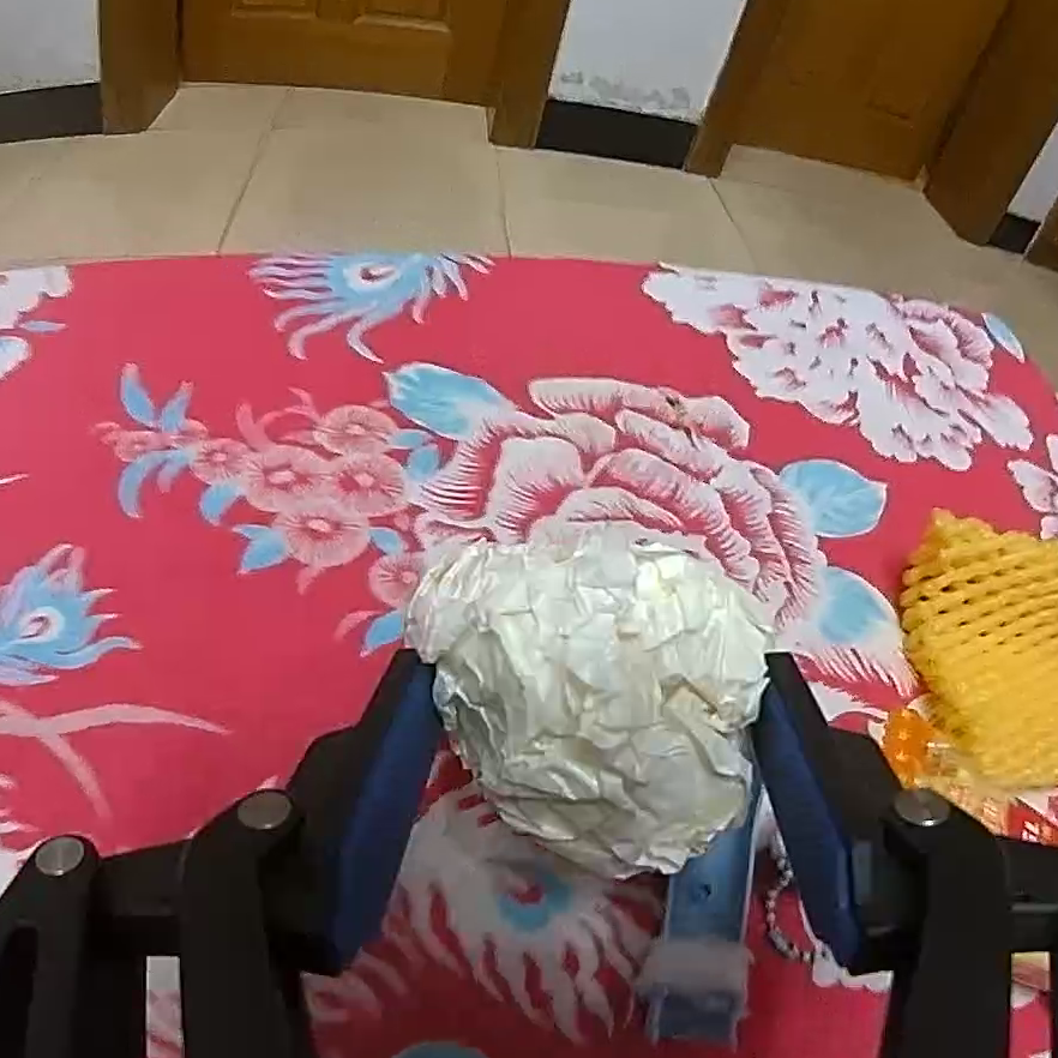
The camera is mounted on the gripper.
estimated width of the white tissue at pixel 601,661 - 5 cm
